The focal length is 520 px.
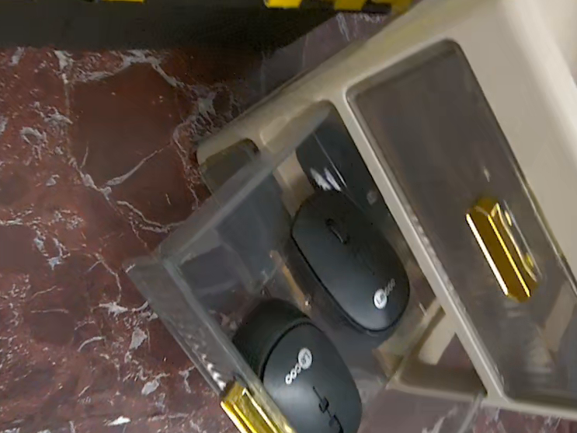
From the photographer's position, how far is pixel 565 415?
28.6 centimetres

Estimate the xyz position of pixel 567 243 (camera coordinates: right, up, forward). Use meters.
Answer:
(0.115, -0.010, 0.239)

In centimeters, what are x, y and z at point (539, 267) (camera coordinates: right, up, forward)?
(11.0, -2.0, 25.2)

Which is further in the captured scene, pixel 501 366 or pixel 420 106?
pixel 501 366

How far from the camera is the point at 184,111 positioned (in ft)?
1.30

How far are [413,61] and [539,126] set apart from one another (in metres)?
0.06

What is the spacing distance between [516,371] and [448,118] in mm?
136

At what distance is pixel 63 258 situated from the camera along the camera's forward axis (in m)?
0.33

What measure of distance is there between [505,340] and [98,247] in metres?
0.25

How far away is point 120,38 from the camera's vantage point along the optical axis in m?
0.34

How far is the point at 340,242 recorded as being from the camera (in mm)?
328

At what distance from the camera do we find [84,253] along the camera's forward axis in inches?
13.18

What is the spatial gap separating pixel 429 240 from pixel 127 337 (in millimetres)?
202

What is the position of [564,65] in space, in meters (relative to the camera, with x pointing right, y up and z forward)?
(0.102, 0.054, 0.210)

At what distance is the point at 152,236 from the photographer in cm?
36.7

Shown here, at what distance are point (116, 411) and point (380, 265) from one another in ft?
0.63

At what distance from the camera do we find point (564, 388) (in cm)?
28.2

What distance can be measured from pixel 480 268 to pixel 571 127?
83mm

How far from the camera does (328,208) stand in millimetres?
331
